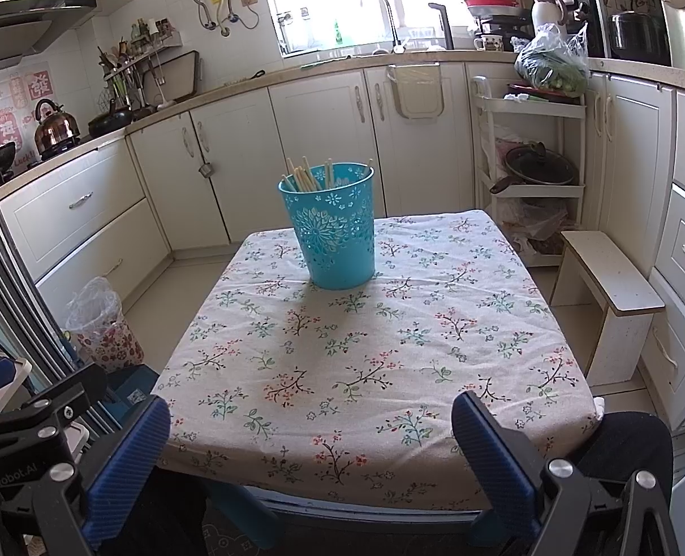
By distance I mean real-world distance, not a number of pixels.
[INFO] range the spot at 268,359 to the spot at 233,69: 71.1 in
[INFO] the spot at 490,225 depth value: 23.8 in
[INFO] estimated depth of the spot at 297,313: 18.9 in
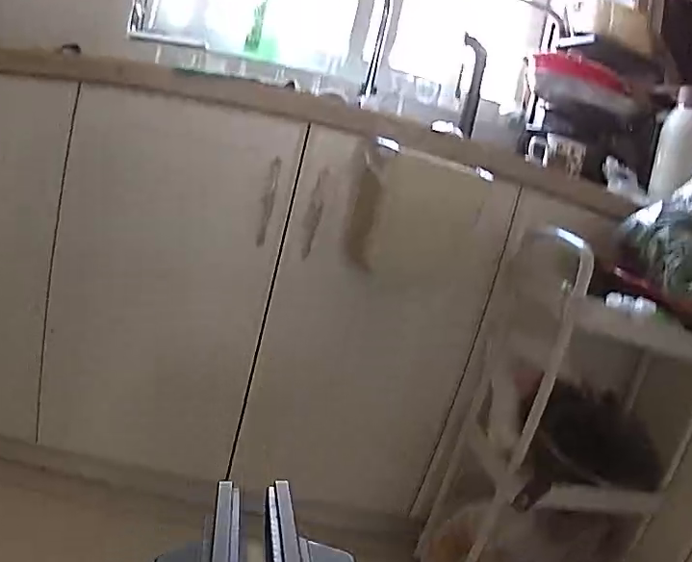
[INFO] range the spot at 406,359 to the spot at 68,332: 23.1 in
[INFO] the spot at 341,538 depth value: 43.0 in
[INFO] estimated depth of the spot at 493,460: 35.1 in
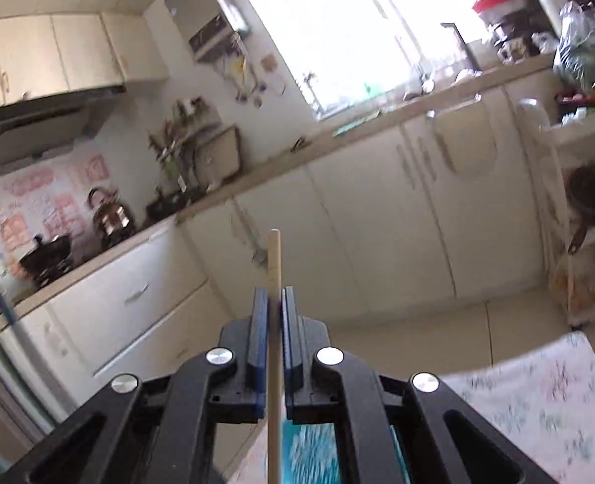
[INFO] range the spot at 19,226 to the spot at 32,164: 14.9 in
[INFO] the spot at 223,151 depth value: 67.6 in
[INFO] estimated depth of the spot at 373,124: 36.1 in
